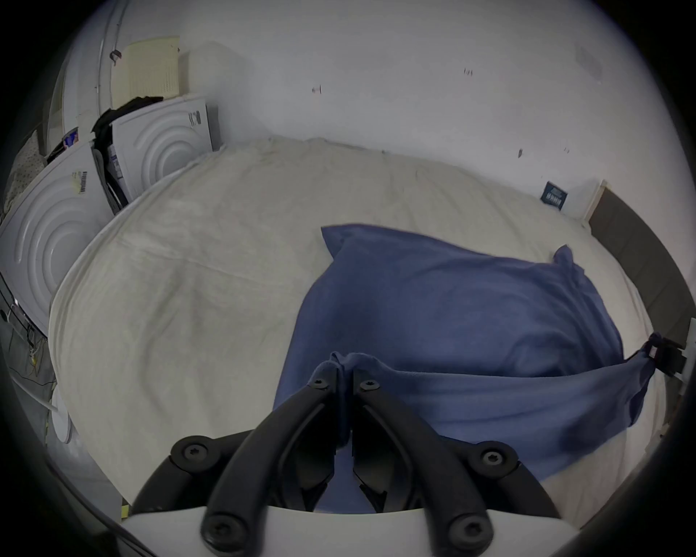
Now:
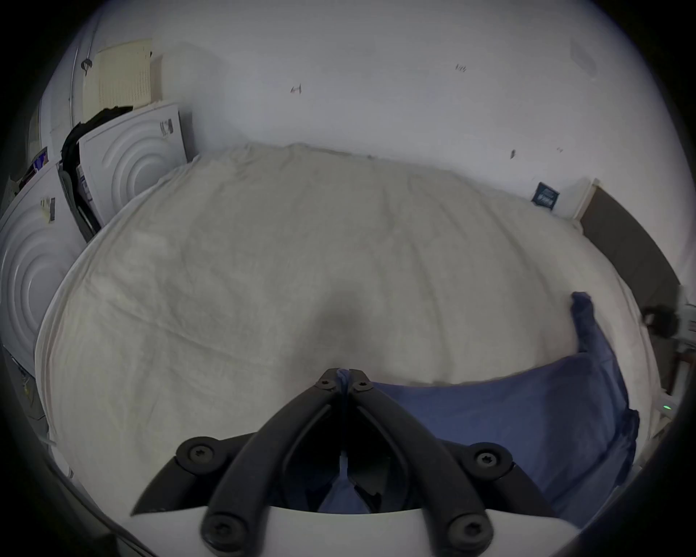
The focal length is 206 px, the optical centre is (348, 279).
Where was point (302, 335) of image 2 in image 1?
[311, 266]
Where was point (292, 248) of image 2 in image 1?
[309, 211]
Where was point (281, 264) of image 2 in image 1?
[299, 221]
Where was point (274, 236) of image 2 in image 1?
[294, 203]
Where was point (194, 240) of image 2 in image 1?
[225, 205]
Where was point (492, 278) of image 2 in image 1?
[482, 246]
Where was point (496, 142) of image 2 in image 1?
[503, 142]
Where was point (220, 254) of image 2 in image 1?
[248, 213]
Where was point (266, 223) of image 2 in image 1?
[288, 194]
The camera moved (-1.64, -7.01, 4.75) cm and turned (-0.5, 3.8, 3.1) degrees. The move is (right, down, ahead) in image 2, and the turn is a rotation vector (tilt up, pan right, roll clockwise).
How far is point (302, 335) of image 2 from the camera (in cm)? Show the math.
Match in image 1: (311, 266)
Lens distortion: small
Without the rotation = (311, 266) rotated by (0.5, -3.8, -3.1) degrees = (296, 266)
Disparity in y = 266 - 335 = -69 px
Pixels from centre = 266 - 279 = -13 px
Depth = (focal length · move down - pixels from centre · move ahead) / disparity = (206 · (-7.01) - (-13) · 4.75) / (-69) = (-1444.06 - (-61.75)) / (-69) = -1382.31 / (-69) = 20.0 cm
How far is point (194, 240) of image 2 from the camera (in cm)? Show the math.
Match in image 1: (225, 205)
Lens distortion: too large to triangulate
Depth ≈ 27.4 cm
